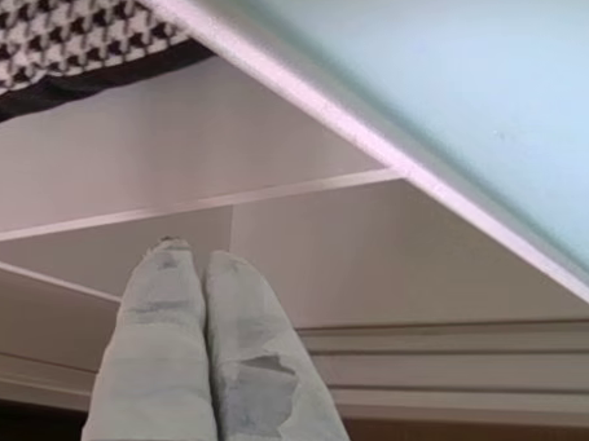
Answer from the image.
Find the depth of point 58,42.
about 530 mm
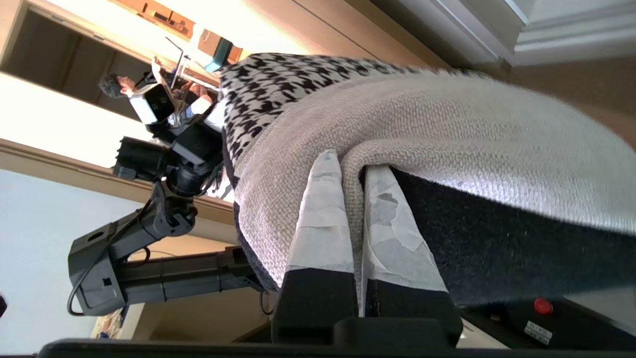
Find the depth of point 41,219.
about 1219 mm
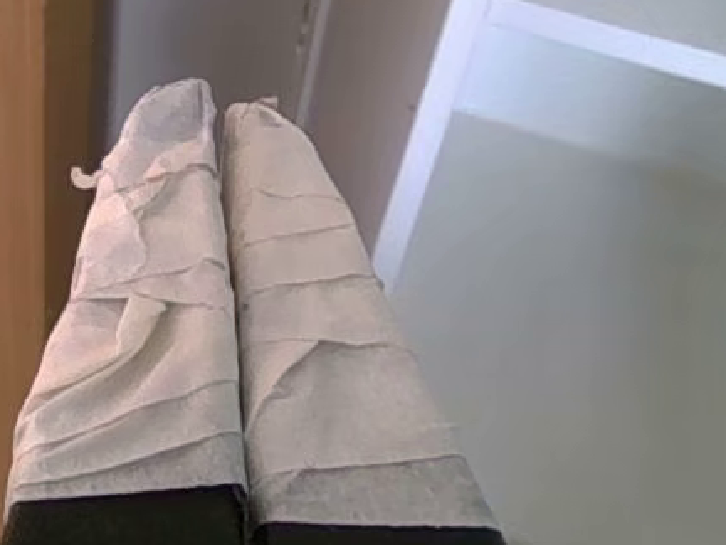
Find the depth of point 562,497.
about 904 mm
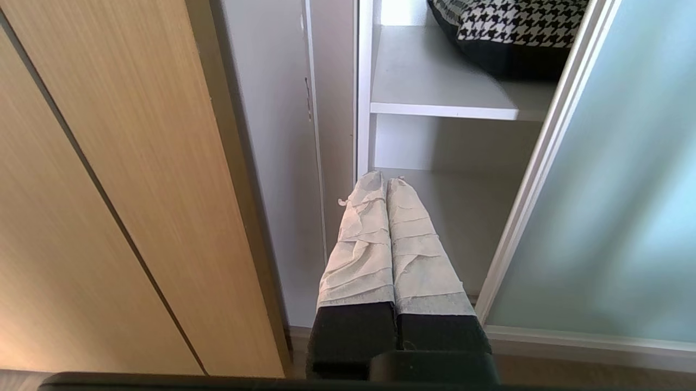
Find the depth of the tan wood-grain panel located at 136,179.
about 443 mm
